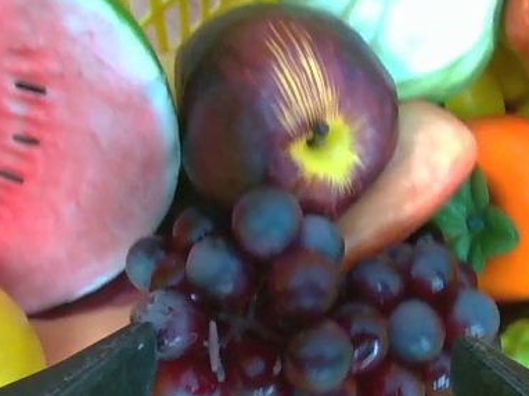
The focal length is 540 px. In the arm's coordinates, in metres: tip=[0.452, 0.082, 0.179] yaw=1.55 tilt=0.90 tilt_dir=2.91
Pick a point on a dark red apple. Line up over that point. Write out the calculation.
Dark red apple: at (287, 99)
Spot straight below the gripper: (300, 343)
Gap right in the image ≈ -0.004 m
Gap up in the image ≈ 0.069 m
Image right, in the arm's axes = (cos(yaw), sin(yaw)) = (cos(1.55), sin(1.55)) = (0.021, 1.000)
Image up, in the arm's axes = (-sin(yaw), cos(yaw)) = (-1.000, 0.021)
Move = gap right * image right + gap up * image up = -0.004 * (0.021, 1.000) + 0.069 * (-1.000, 0.021) = (-0.069, -0.003) m
Goal = tip + move = (0.452, 0.082) + (-0.069, -0.003) = (0.383, 0.079) m
Distance to move = sqrt((-0.069)^2 + (-0.003)^2) = 0.069 m
Lined up before moving (within 0.02 m)? 0.069 >= 0.02, so no
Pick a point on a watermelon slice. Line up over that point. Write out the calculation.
Watermelon slice: at (43, 166)
Spot straight below the gripper: (300, 343)
Gap right in the image ≈ -0.074 m
Gap up in the image ≈ 0.049 m
Image right, in the arm's axes = (cos(yaw), sin(yaw)) = (cos(1.55), sin(1.55)) = (0.021, 1.000)
Image up, in the arm's axes = (-sin(yaw), cos(yaw)) = (-1.000, 0.021)
Move = gap right * image right + gap up * image up = -0.074 * (0.021, 1.000) + 0.049 * (-1.000, 0.021) = (-0.051, -0.073) m
Goal = tip + move = (0.452, 0.082) + (-0.051, -0.073) = (0.401, 0.009) m
Distance to move = sqrt((-0.051)^2 + (-0.073)^2) = 0.089 m
Lined up before moving (within 0.02 m)? 0.089 >= 0.02, so no
